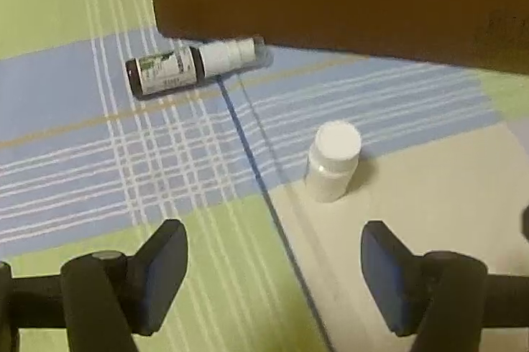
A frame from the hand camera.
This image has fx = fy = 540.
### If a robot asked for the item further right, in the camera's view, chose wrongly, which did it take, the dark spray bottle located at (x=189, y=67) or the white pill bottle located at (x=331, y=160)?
The dark spray bottle.

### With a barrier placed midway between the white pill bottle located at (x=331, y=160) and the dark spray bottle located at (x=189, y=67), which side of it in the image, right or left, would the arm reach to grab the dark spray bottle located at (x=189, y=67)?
Left.

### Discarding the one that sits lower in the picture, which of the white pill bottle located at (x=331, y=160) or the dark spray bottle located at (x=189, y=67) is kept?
The dark spray bottle.

